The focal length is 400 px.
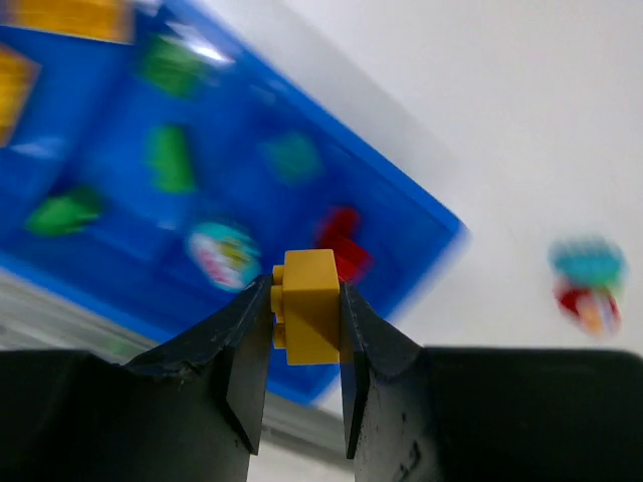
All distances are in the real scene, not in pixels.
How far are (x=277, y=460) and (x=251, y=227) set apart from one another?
0.300 meters

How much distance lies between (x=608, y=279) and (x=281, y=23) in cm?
41.6

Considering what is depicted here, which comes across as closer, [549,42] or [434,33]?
[434,33]

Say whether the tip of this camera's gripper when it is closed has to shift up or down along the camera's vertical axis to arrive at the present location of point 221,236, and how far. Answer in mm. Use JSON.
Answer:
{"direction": "up", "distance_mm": 23}

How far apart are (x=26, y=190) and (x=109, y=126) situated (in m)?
0.081

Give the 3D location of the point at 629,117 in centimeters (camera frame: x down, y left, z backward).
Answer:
(-12.6, -30.6, -38.8)

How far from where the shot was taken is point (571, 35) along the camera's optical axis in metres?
0.343

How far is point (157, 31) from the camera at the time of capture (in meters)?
0.274

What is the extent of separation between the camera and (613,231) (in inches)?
17.33

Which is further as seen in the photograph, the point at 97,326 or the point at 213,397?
the point at 97,326

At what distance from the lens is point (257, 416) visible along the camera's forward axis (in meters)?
0.107

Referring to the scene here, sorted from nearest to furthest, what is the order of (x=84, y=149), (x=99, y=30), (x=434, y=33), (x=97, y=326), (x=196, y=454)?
(x=196, y=454) → (x=99, y=30) → (x=84, y=149) → (x=434, y=33) → (x=97, y=326)

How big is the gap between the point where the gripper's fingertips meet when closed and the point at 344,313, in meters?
0.041

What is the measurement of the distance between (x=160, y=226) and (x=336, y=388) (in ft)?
0.863

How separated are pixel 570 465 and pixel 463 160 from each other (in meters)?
0.372

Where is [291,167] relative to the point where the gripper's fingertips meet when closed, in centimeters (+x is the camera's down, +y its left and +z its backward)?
(-8.0, 1.8, -17.6)

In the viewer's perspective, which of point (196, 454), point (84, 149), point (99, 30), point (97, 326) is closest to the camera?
point (196, 454)

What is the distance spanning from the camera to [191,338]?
0.087 metres

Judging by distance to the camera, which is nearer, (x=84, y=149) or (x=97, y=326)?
(x=84, y=149)

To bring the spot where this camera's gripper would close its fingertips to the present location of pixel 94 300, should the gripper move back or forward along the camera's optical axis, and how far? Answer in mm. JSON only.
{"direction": "forward", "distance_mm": 115}

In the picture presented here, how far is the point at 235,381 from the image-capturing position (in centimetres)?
7.9

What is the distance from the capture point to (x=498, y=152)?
372 millimetres

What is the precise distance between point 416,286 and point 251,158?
0.166m

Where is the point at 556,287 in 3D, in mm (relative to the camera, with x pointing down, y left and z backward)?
(50, -273, -456)

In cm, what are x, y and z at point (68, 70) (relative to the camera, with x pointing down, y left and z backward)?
(-12.2, 17.7, -27.3)

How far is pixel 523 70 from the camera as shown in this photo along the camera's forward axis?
347 mm

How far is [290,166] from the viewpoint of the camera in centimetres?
32.4
